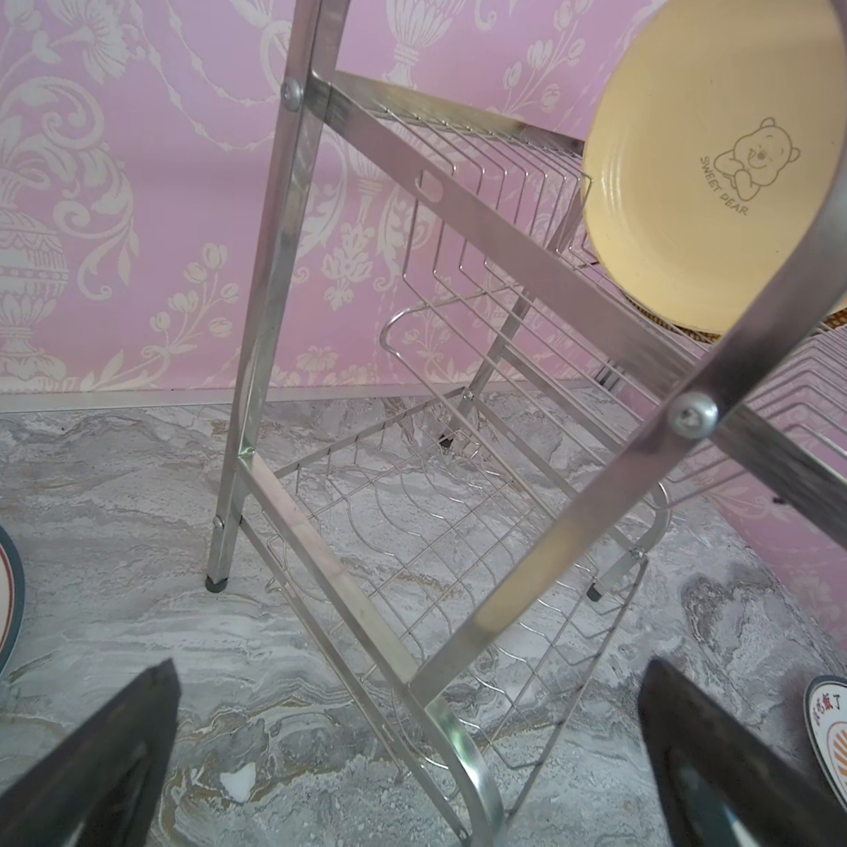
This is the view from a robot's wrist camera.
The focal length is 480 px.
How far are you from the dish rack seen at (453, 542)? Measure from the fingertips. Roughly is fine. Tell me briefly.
407 mm away.
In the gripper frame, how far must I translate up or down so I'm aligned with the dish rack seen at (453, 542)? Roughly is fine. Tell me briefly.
It's 244 mm down in the gripper's frame.
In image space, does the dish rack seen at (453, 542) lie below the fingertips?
No.
